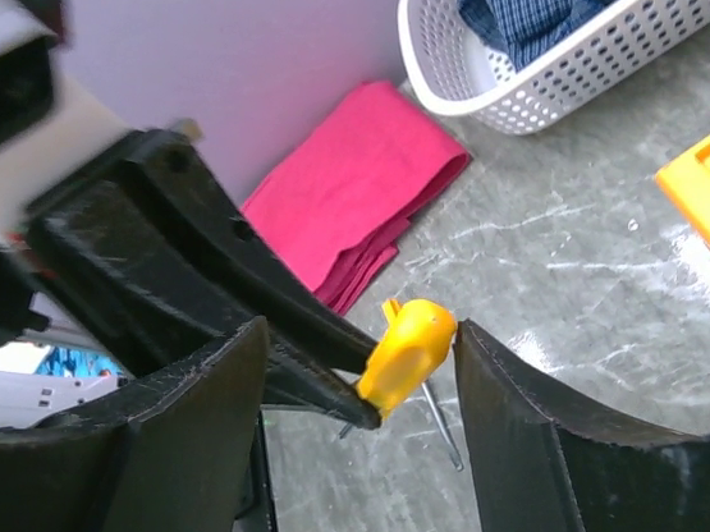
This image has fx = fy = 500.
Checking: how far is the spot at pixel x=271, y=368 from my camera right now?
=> 17.8 centimetres, roughly.
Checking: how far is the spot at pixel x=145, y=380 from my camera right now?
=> 9.8 centimetres, roughly.
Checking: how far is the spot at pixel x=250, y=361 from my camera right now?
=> 12.7 centimetres, roughly.
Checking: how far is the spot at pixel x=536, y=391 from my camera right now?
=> 8.7 centimetres, roughly.
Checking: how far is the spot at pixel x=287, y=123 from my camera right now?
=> 66.0 centimetres, roughly.
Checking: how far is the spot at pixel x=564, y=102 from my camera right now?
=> 37.8 centimetres, roughly.
